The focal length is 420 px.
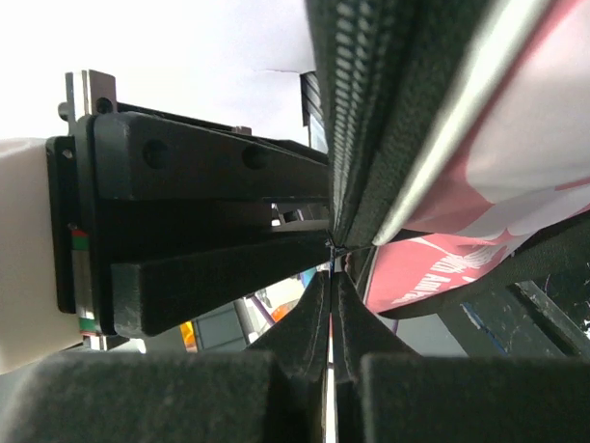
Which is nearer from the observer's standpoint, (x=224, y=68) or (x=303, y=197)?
(x=303, y=197)

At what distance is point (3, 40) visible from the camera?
0.543 metres

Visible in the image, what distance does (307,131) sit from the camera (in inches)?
30.31

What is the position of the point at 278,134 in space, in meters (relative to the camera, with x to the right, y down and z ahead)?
(-0.028, -0.155, 0.754)

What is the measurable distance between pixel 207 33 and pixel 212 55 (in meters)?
0.032

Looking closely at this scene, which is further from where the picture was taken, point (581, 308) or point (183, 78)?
point (183, 78)

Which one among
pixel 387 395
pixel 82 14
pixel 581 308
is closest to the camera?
pixel 387 395

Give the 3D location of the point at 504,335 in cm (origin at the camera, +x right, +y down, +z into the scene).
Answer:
(19.4, 10.5, 36.7)

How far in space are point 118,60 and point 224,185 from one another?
1.826ft

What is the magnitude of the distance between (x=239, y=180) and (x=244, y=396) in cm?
10.5

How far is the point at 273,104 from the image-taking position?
715 mm

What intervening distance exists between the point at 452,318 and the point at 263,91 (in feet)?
1.524

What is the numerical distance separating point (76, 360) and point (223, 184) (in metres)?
0.097

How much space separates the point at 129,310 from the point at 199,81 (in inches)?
23.40

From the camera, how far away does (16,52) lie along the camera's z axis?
0.554 m

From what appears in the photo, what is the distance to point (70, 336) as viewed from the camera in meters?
0.122

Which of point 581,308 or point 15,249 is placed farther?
point 581,308

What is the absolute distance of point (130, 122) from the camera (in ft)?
0.356

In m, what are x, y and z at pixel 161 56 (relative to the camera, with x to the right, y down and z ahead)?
(-0.187, -0.234, 0.611)

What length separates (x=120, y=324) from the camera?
0.379ft

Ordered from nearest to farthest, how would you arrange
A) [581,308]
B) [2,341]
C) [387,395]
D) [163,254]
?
[387,395], [2,341], [163,254], [581,308]

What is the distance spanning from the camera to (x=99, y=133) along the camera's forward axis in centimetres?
11.1

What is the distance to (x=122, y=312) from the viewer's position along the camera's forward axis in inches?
4.51
